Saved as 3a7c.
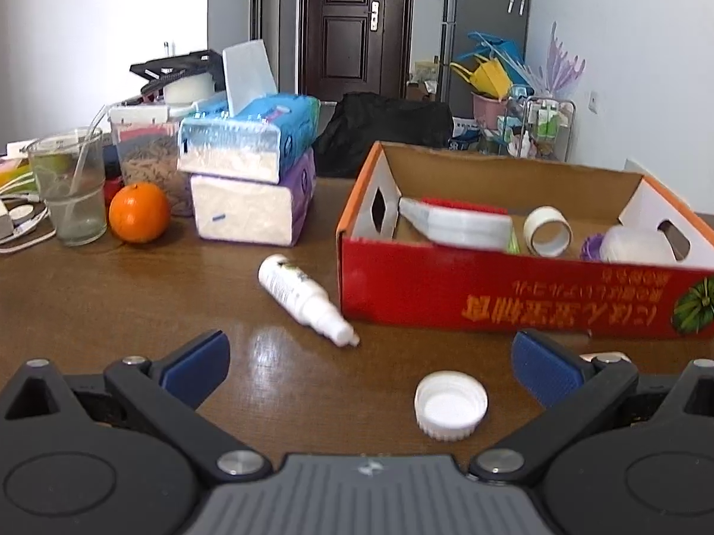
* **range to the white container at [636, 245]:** 33 cm
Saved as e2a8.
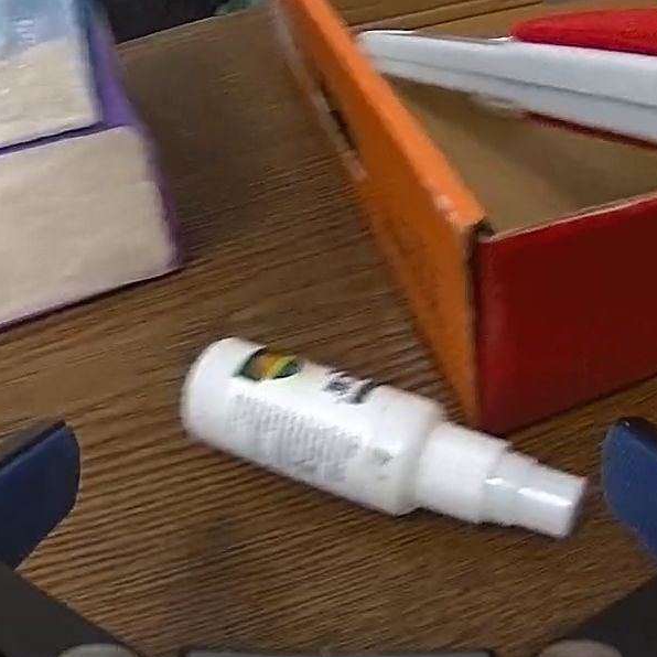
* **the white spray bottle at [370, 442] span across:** 3 cm
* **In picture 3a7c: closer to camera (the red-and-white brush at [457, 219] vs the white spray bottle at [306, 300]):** The red-and-white brush
